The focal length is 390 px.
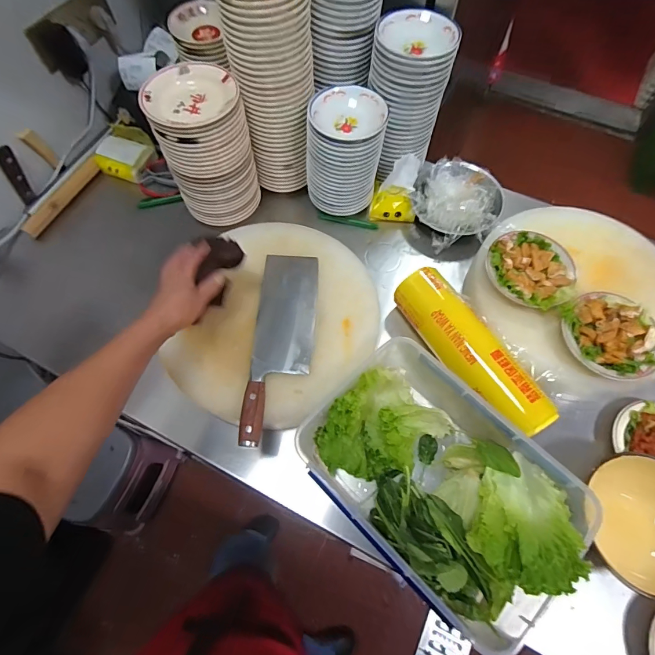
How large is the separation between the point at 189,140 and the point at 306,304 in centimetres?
30.6

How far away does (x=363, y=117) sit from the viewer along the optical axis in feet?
2.14

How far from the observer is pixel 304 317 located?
630 millimetres

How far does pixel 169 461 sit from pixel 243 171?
0.85 meters

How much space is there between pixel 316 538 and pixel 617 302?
98.7 cm

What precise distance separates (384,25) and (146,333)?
589 millimetres

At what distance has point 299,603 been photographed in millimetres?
1078

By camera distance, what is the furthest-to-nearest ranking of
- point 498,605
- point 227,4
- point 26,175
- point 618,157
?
1. point 618,157
2. point 26,175
3. point 227,4
4. point 498,605

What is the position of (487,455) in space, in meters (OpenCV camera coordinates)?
(0.225, 0.180, 0.535)

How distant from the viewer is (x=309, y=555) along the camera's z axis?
3.681 feet

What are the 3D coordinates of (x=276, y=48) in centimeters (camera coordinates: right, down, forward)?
(-7.5, -41.3, 58.8)

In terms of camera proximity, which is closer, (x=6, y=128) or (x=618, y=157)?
(x=6, y=128)

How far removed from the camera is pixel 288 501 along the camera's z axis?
3.674ft

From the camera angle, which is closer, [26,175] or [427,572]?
[427,572]

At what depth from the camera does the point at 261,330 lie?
62.0cm

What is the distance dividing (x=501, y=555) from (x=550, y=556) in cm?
5.4

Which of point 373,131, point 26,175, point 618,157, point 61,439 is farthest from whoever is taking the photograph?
point 618,157

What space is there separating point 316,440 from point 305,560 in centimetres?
77.2

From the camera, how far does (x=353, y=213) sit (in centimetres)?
79.1

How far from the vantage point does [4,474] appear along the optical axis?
294 mm

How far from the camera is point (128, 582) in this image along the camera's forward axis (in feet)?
3.34

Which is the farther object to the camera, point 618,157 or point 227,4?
point 618,157

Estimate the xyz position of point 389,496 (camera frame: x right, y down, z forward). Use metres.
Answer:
(0.090, 0.246, 0.553)
